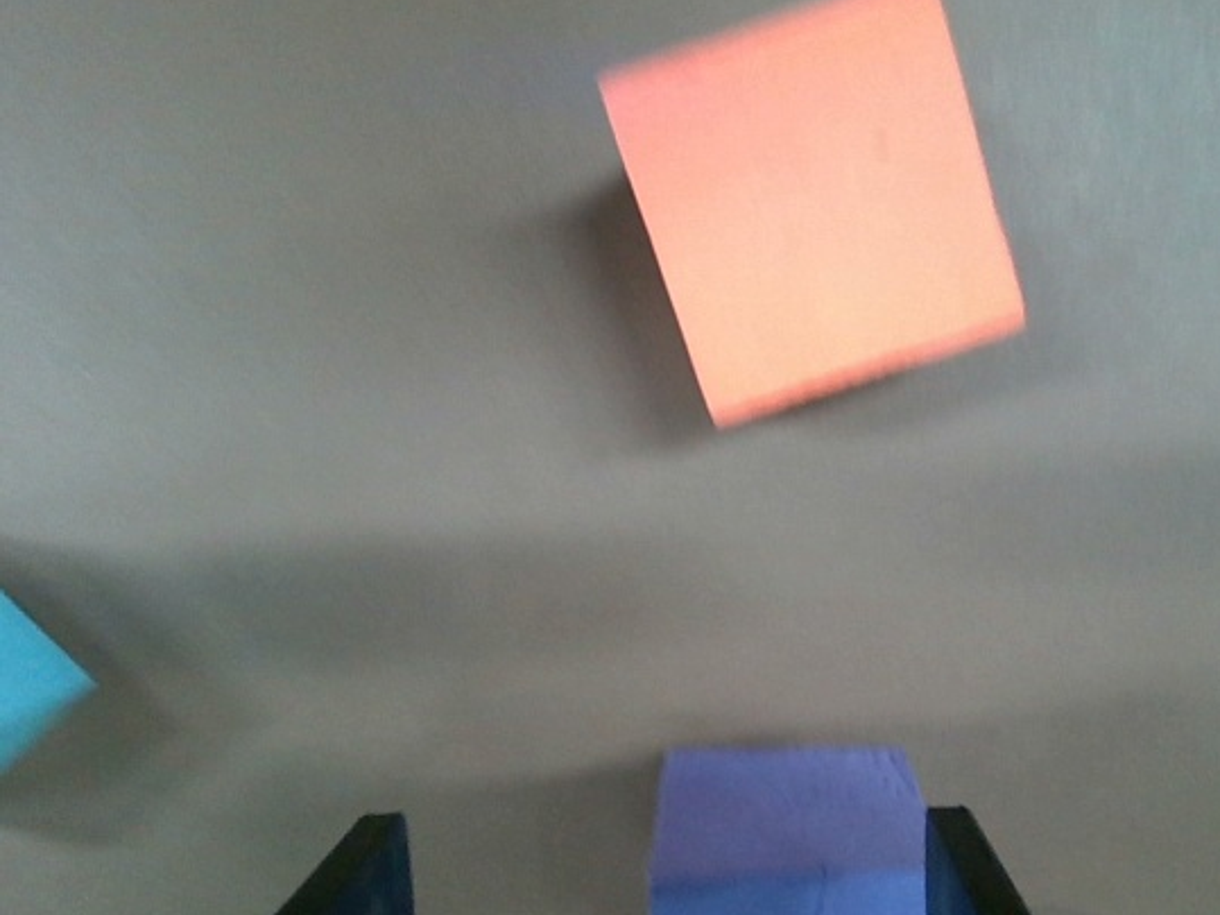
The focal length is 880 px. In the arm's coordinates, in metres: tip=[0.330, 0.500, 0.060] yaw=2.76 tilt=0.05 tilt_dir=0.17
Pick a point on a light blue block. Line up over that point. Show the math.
Light blue block: at (41, 680)
Spot straight below the gripper: (695, 694)
Gap right in the picture ≈ -0.162 m
Gap up in the picture ≈ 0.009 m
Picture right, in the arm's axes = (cos(yaw), sin(yaw)) = (cos(2.76), sin(2.76)) = (-0.928, 0.372)
Picture up, in the arm's axes = (-sin(yaw), cos(yaw)) = (-0.372, -0.928)
Move = gap right × picture right + gap up × picture up = -0.162 × (-0.928, 0.372) + 0.009 × (-0.372, -0.928) = (0.147, -0.069) m
New position = tip + move = (0.330, 0.500) + (0.147, -0.069) = (0.477, 0.431) m
Length of the move = √(0.147² + (-0.069)²) = 0.162 m
Already lined up (within 0.02 m)? 0.162 ≥ 0.02, so no
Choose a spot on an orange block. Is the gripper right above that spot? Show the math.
Orange block: at (802, 148)
Spot straight below the gripper: (695, 694)
Gap right in the picture ≈ 0.025 m
Gap up in the picture ≈ 0.121 m
Picture right, in the arm's axes = (cos(yaw), sin(yaw)) = (cos(2.76), sin(2.76)) = (-0.928, 0.372)
Picture up, in the arm's axes = (-sin(yaw), cos(yaw)) = (-0.372, -0.928)
Move = gap right × picture right + gap up × picture up = 0.025 × (-0.928, 0.372) + 0.121 × (-0.372, -0.928) = (-0.068, -0.103) m
New position = tip + move = (0.330, 0.500) + (-0.068, -0.103) = (0.262, 0.397) m
Length of the move = √((-0.068)² + (-0.103)²) = 0.123 m
Lined up (within 0.02 m)? 0.123 ≥ 0.02, so no
